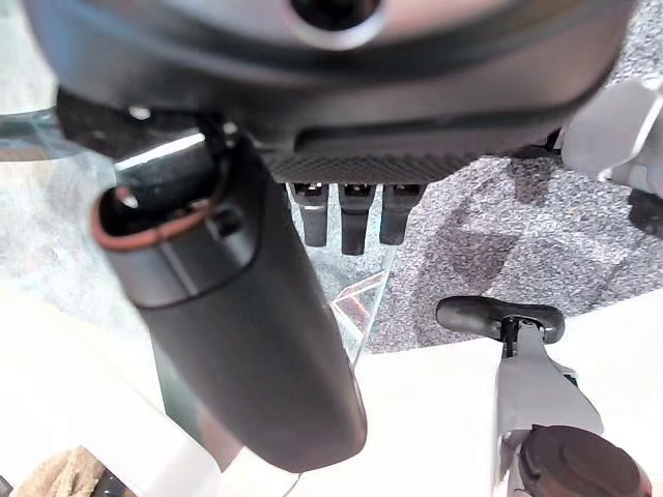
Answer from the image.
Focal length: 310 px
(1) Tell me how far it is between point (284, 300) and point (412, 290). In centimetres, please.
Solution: ~57.5 cm
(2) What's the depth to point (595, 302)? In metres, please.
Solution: ~0.523 m
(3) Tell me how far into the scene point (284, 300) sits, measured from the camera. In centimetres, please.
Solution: ~6.7 cm
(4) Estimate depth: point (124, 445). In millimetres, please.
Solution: ~312 mm
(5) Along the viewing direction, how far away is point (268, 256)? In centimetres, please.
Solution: ~6.2 cm
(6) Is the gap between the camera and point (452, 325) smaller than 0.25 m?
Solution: no
